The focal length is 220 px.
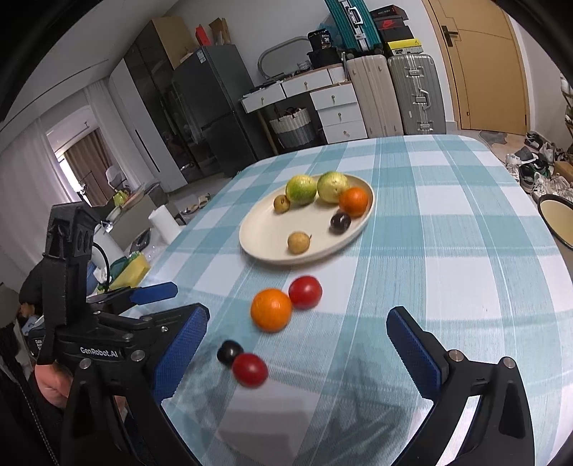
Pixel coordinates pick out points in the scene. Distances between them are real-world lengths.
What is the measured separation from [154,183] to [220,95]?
3.214 ft

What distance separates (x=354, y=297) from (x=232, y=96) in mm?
2108

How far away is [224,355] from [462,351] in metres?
0.206

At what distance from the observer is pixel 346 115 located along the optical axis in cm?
144.1

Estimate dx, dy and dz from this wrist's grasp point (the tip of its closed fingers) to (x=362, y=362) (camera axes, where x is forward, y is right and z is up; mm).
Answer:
(24, 51, -54)

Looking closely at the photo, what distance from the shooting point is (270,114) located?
1872 millimetres

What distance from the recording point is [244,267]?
0.295 m

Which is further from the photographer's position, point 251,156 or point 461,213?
point 251,156

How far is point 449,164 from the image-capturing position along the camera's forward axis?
308 millimetres

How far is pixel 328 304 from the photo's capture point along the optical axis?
207 millimetres

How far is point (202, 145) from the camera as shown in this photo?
2.205 metres

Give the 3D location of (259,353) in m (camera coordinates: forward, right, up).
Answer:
(0.191, -0.036, -0.100)

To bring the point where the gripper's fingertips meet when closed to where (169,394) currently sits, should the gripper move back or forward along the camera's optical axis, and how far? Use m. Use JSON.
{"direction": "back", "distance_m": 0.069}

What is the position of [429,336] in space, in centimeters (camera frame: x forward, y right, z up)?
(7.7, 5.7, -3.8)

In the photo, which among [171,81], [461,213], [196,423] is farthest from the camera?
[171,81]

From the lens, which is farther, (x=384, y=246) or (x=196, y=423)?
(x=384, y=246)

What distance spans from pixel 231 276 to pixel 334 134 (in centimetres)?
167.0

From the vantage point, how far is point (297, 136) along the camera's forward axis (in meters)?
1.698

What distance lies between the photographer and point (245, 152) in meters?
1.955

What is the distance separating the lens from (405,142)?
42.8 centimetres

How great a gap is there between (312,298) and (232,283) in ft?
0.421

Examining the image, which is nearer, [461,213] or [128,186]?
[461,213]

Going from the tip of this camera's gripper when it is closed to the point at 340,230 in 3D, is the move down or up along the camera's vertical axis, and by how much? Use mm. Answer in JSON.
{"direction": "up", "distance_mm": 59}

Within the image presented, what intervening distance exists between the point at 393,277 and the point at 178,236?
1.520 ft

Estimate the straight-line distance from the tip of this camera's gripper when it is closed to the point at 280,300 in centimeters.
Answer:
6.5

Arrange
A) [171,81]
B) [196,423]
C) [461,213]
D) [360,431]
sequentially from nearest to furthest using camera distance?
1. [360,431]
2. [196,423]
3. [461,213]
4. [171,81]

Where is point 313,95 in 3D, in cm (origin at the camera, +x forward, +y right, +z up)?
(139.3, 12.7, 117.1)
